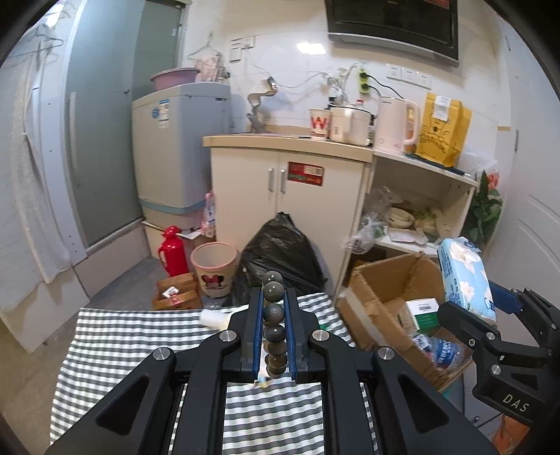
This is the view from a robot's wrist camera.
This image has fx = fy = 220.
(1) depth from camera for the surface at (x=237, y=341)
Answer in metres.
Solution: Its depth is about 0.076 m.
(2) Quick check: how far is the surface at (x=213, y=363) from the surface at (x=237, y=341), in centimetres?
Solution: approx 1.5 cm
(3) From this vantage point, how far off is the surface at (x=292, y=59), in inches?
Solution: That's 35.8 in.
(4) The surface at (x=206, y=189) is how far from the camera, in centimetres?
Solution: That's 110.3 cm.
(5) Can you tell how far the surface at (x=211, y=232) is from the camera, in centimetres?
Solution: It's 115.7 cm away.
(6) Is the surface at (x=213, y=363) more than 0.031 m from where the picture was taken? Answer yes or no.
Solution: yes
